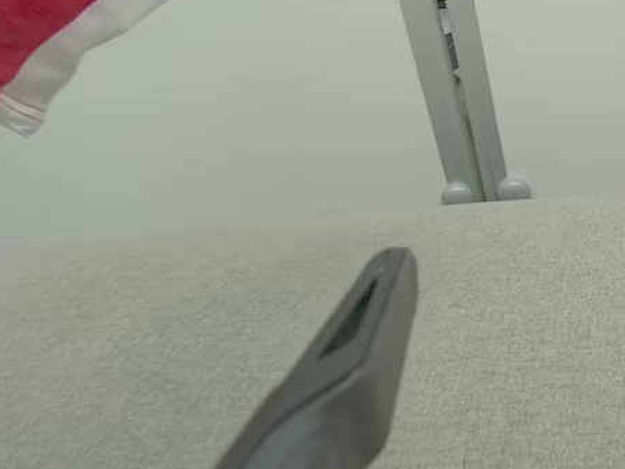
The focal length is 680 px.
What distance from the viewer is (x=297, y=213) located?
90.7cm

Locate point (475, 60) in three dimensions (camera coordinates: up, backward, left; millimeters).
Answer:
(189, -717, -170)

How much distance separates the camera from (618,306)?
31.1 centimetres

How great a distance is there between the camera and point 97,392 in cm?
39.8

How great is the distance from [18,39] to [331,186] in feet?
1.849

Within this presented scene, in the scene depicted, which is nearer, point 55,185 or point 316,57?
point 316,57

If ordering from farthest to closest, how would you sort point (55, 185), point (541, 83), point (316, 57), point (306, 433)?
point (55, 185), point (316, 57), point (541, 83), point (306, 433)

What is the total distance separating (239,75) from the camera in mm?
839

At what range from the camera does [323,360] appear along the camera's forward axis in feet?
0.289

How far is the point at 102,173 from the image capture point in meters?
0.994

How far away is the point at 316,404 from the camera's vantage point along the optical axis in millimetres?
81

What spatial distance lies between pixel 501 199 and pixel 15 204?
2.223 feet

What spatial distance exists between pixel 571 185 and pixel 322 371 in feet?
2.376

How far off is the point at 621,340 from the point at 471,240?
0.463ft

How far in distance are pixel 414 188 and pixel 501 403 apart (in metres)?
0.561

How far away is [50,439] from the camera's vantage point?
37.6 centimetres

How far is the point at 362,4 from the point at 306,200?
263 mm

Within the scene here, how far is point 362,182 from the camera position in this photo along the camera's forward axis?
0.854 meters

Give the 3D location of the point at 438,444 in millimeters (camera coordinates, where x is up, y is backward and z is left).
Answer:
(-87, -280, -50)

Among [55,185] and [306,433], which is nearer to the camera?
[306,433]

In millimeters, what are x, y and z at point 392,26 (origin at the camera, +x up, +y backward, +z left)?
(224, -736, -83)

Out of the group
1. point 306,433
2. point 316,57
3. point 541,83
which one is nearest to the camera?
point 306,433
